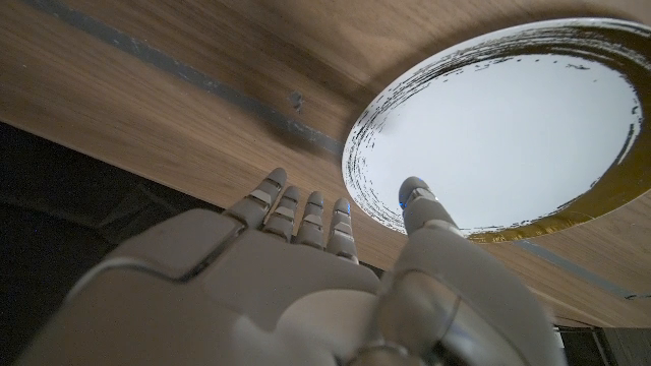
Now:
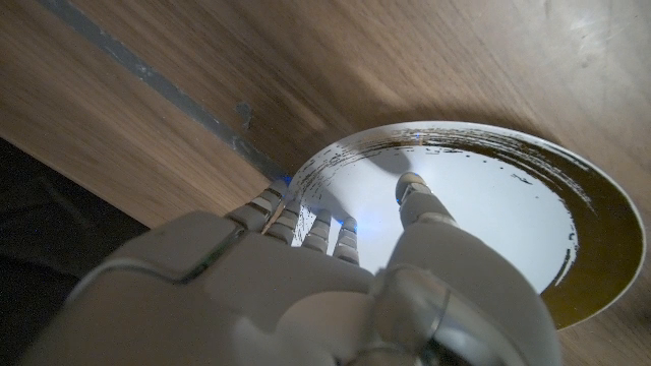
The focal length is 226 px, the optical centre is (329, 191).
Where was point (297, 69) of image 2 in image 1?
[336, 53]
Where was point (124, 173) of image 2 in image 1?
[201, 169]
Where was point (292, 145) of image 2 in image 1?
[337, 117]
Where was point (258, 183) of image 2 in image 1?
[311, 153]
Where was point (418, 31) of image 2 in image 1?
out of view
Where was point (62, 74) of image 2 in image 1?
[146, 102]
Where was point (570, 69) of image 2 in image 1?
out of view
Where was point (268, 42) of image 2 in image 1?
[309, 37]
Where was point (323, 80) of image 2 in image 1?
[360, 57]
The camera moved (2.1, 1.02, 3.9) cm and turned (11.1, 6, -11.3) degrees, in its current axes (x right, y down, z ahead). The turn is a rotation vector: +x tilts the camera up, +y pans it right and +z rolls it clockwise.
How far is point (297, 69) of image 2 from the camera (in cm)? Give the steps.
Match in image 1: (336, 53)
Lens distortion: small, but non-square pixels can throw off triangulation
Depth by eye ≈ 13.3 cm
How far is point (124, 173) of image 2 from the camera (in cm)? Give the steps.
Match in image 1: (201, 169)
Lens distortion: small
Corrected for the turn = (201, 169) rotated by (-11.1, -6, 11.3) degrees = (172, 184)
Parallax in x = 172 - 124 = 48 px
Pixels from centre = 172 - 329 = -157 px
Depth = (focal length · move right - pixels from centre · move ahead) / parallax = (226 · 2.1 - (-157) · 3.9) / 48 = (474.6 - (-612.3)) / 48 = 1086.9 / 48 = 22.6 cm
